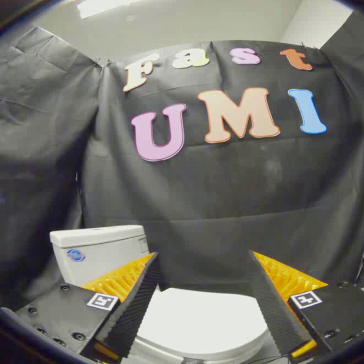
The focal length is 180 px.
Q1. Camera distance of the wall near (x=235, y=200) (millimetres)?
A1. 727 millimetres

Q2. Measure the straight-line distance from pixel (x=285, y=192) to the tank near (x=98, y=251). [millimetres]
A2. 752 millimetres

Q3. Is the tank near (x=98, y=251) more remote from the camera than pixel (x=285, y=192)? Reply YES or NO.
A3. NO

